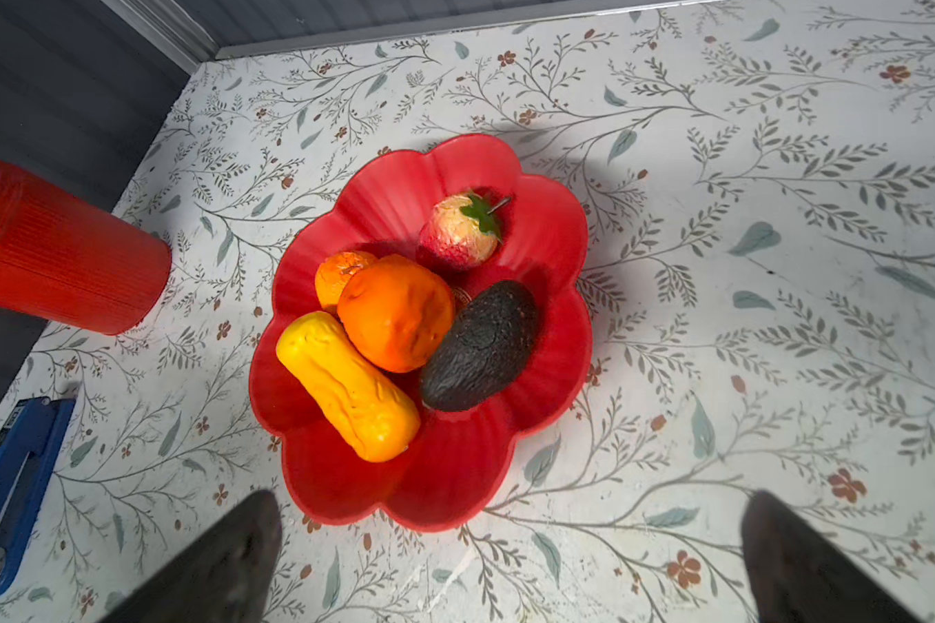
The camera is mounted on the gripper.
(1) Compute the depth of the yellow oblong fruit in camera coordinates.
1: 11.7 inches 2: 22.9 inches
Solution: 1: 11.7 inches
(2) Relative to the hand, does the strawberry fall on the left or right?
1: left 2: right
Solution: 1: left
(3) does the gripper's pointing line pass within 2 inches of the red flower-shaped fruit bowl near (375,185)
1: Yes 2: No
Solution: 2: No
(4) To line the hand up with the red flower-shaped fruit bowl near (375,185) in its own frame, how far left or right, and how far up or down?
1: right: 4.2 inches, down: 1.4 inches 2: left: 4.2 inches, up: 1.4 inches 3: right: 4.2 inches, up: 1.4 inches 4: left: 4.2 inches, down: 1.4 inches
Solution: 4: left: 4.2 inches, down: 1.4 inches
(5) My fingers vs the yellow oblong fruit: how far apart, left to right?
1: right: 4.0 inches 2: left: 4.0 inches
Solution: 2: left: 4.0 inches
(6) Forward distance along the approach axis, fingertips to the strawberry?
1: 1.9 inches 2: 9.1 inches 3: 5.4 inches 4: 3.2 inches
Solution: 2: 9.1 inches
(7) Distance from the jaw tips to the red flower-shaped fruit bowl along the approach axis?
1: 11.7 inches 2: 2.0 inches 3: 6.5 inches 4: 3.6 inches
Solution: 1: 11.7 inches
